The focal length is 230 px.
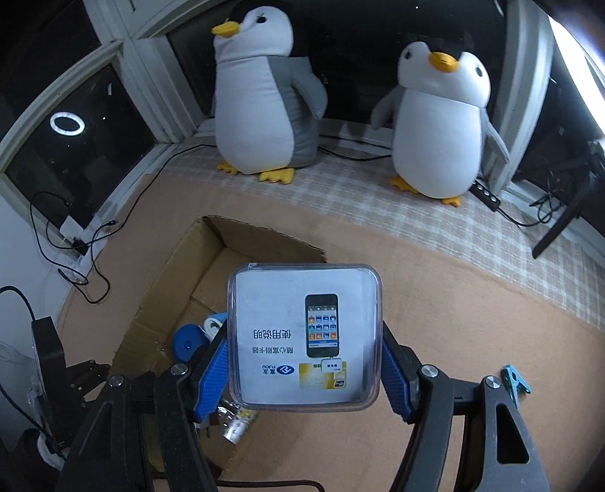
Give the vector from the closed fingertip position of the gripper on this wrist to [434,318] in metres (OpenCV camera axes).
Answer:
(0.133, 0.021, 0.081)

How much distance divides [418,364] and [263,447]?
0.197 meters

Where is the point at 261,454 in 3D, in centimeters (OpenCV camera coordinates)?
(-4.3, 19.3, 17.4)

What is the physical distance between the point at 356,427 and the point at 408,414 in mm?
155

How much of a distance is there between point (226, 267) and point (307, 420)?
198mm

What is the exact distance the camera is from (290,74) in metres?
0.229

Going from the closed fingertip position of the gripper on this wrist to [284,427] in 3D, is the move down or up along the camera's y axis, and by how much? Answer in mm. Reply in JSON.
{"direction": "down", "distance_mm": 124}

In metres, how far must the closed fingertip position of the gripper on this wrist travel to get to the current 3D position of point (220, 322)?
0.138

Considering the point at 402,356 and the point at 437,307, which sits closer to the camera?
the point at 402,356

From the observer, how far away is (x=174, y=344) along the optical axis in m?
0.228

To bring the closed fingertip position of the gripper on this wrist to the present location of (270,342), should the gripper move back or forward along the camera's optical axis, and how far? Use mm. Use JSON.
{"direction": "back", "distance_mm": 34}

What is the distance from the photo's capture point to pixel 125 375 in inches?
7.67

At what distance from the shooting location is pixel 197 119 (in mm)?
487

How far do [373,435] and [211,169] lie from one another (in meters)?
0.488

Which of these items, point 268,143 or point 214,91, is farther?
point 214,91

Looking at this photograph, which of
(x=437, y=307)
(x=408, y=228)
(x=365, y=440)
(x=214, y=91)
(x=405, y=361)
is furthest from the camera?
(x=214, y=91)

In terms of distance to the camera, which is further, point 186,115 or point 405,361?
point 186,115

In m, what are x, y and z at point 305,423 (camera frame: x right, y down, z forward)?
(0.001, 0.154, 0.186)

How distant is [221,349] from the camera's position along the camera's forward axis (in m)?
0.090

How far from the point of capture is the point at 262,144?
299 millimetres

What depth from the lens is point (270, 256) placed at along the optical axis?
0.823 ft

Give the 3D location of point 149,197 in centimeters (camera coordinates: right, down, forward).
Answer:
(-33.8, -14.3, 41.4)

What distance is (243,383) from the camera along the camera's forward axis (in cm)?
9.3

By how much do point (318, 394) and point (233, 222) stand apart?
7.56 inches

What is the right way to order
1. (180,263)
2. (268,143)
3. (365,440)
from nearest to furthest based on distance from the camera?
(365,440), (180,263), (268,143)

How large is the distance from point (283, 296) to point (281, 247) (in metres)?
0.132

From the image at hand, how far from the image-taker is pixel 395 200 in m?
0.290
